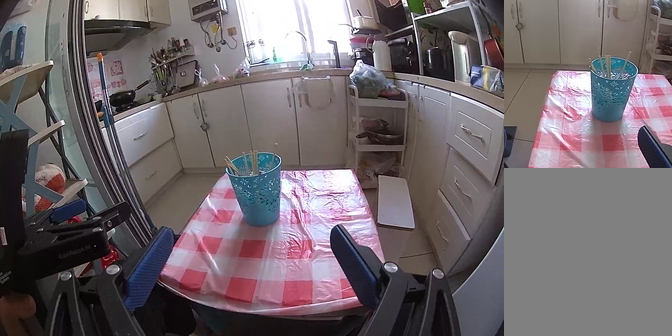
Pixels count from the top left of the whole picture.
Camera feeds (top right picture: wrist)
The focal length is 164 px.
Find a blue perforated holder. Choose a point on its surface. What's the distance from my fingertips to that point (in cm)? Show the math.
Where the fingertips would meet: pixel (570, 123), depth ~ 13.1 cm
Blue perforated holder: pixel (610, 92), depth ~ 40.4 cm
Forward = object depth - fingertip depth = 40.4 - 13.1 = 27.3 cm
Right of the fingertips ~ 10.1 cm
Down from the fingertips ~ -0.7 cm
Straight-line distance = sqrt(forward**2 + right**2 + down**2) = sqrt(27.3**2 + 10.1**2 + (-0.7)**2) = 29.1 cm
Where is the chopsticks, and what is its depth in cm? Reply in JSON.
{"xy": [608, 66], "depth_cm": 48.0}
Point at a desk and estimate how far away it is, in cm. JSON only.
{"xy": [599, 163], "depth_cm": 35.2}
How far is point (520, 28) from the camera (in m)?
1.365
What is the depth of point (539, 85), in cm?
138.8
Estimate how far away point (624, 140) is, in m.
0.409
